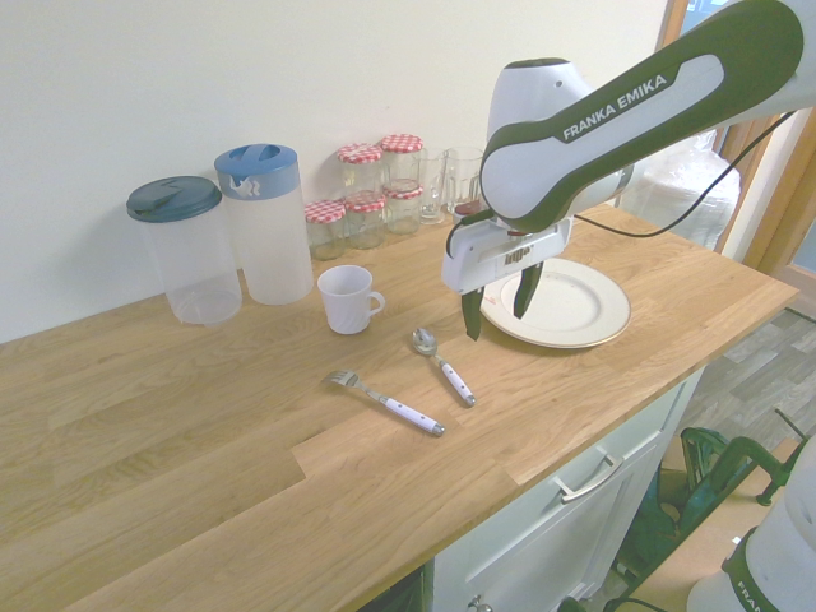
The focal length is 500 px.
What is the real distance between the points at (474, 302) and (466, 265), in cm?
7.4
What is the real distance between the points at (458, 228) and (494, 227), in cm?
4.8
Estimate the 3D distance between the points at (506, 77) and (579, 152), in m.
0.17
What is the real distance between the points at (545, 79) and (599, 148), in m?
0.15
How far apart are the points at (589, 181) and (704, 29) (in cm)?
12.0
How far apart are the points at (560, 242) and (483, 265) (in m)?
0.14
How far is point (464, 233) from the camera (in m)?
0.58
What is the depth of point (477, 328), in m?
0.68
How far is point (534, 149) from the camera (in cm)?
41.8
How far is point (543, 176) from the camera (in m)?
0.42
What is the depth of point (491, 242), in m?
0.60
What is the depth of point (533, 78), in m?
0.50
